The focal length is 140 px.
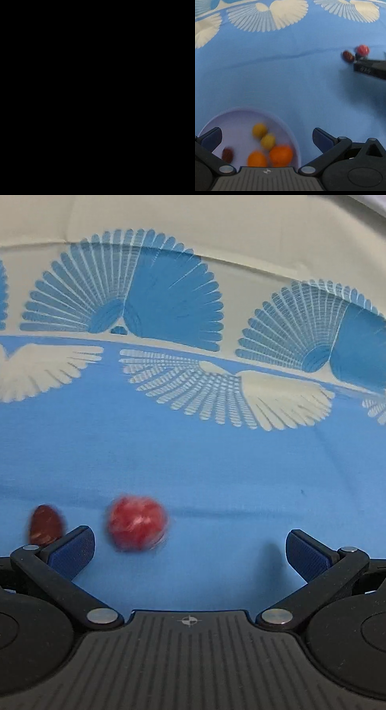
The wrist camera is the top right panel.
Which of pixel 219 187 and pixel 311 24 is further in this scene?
pixel 311 24

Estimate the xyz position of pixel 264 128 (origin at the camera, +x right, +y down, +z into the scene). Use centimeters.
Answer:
(-4.3, 5.8, 23.4)

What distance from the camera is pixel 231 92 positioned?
289 millimetres

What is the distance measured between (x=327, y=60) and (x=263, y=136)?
21.8cm

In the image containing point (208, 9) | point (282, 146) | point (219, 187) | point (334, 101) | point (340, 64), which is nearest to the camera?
point (219, 187)

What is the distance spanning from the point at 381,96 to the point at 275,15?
0.373 meters

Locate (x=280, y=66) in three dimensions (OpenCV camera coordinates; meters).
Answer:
(-0.023, -0.065, 0.311)

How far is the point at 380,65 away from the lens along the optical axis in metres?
0.221

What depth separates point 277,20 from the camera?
1.239 ft

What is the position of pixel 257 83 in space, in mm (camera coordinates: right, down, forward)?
(-72, -27, 297)

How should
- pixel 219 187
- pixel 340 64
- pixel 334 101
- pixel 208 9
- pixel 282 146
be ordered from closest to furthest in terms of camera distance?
pixel 219 187 < pixel 282 146 < pixel 334 101 < pixel 340 64 < pixel 208 9

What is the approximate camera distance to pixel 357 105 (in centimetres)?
26.2

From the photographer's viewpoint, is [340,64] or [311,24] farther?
[311,24]

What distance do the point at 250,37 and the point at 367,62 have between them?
306 millimetres

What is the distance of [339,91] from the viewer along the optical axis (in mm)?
278

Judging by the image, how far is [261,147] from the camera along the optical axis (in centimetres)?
23.1

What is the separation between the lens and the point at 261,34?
360mm

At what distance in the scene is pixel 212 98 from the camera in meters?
0.284

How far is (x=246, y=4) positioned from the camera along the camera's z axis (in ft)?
1.281

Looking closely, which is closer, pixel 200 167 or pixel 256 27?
pixel 200 167

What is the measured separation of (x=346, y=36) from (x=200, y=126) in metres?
0.432

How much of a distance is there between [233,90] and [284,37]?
192 mm

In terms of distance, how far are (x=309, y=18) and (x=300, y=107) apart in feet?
0.917
